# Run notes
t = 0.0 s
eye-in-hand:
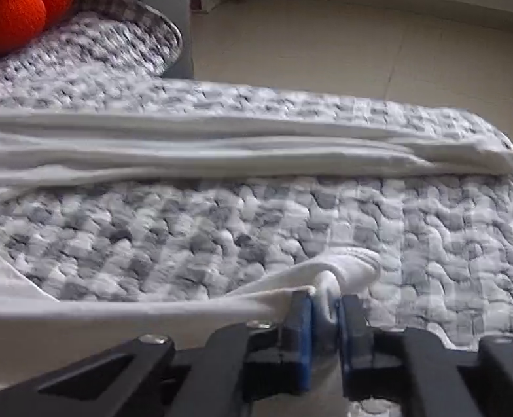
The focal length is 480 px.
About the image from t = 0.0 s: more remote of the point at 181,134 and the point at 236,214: the point at 181,134
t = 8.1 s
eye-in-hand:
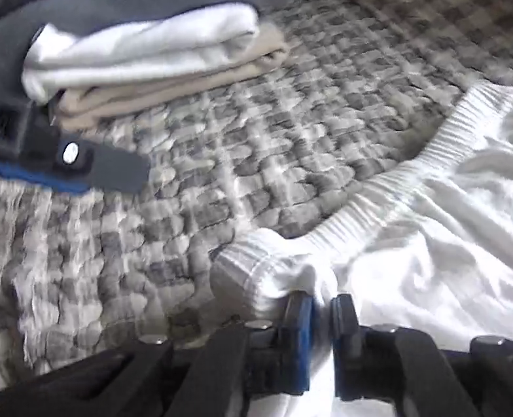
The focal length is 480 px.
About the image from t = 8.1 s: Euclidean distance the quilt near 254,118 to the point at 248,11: 0.08 meters
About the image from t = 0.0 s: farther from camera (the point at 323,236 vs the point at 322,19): the point at 322,19
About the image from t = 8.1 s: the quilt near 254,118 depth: 0.32 meters
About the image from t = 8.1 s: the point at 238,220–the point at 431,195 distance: 0.10 meters
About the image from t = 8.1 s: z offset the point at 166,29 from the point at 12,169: 0.16 meters
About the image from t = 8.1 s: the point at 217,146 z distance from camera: 0.31 meters
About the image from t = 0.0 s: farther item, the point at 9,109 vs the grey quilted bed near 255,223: the point at 9,109
